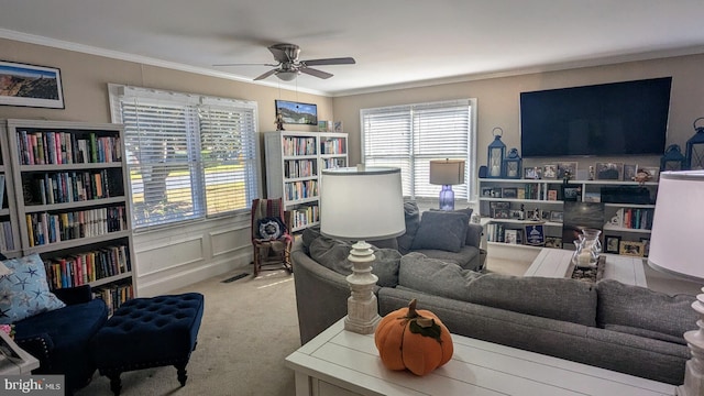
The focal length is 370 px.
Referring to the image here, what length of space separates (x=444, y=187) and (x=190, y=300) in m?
3.34

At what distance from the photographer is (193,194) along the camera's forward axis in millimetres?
4113

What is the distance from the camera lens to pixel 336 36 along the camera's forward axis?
3.02 metres

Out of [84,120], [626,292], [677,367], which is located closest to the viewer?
[677,367]

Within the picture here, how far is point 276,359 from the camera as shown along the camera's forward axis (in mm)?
2541

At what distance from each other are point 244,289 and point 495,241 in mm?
3206

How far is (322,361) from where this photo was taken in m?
1.30

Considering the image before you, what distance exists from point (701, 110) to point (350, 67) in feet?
12.1

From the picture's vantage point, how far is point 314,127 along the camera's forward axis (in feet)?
18.8

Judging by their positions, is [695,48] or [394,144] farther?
[394,144]

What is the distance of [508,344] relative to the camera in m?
1.38

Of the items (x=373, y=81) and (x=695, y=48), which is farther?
(x=373, y=81)

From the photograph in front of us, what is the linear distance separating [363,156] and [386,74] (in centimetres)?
166

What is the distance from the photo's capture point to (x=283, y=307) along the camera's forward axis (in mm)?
3393

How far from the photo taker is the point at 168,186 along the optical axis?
3873 mm

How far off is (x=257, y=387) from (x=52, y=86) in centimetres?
292

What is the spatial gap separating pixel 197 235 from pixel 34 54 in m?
2.16

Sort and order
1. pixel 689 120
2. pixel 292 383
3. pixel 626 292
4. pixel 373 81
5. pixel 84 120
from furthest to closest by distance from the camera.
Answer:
pixel 373 81 > pixel 689 120 > pixel 84 120 > pixel 292 383 > pixel 626 292

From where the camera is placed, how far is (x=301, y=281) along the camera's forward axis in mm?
2191

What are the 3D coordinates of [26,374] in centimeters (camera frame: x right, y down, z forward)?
(-129, 70, 145)

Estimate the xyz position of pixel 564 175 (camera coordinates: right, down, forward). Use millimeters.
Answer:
(2551, -270, 4383)

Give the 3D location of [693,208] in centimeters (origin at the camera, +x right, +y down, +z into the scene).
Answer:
(85, 3, 91)
